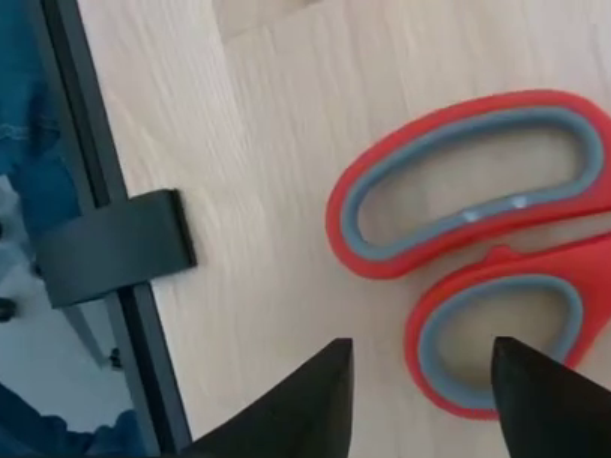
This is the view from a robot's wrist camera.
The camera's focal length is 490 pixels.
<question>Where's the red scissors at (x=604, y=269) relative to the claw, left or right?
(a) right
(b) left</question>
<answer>a</answer>
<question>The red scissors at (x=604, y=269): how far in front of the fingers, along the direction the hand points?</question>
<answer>7 millimeters</answer>
